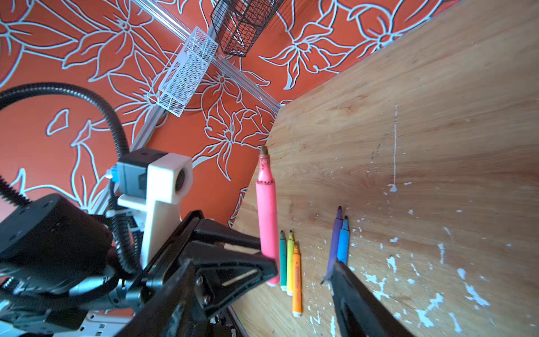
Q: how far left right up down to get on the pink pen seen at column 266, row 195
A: Adjust 0.4 centimeters right and 0.4 centimeters up.
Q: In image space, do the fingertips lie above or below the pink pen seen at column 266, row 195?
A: In the picture, the fingertips are below the pink pen seen at column 266, row 195.
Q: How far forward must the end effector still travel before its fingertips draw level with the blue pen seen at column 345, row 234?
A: Roughly 17.7 centimeters ahead of the tips.
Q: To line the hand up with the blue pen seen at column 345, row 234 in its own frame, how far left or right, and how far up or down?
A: Move 14.5 centimeters right and 16.3 centimeters down.
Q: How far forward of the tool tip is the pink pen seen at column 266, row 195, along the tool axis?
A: I'd say 5.4 centimeters.
